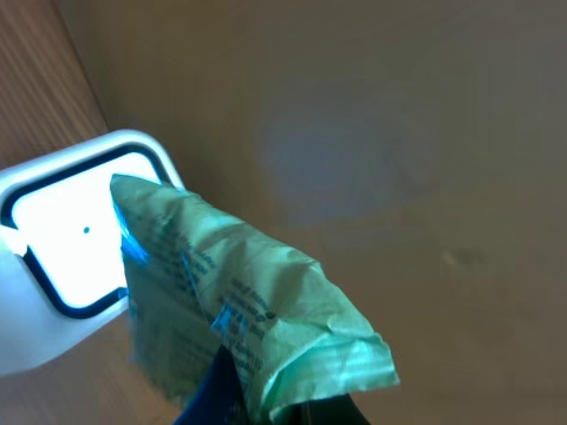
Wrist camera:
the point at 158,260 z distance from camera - 10.6 cm.
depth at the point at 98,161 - 19.7 cm.
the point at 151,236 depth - 10.7 cm.
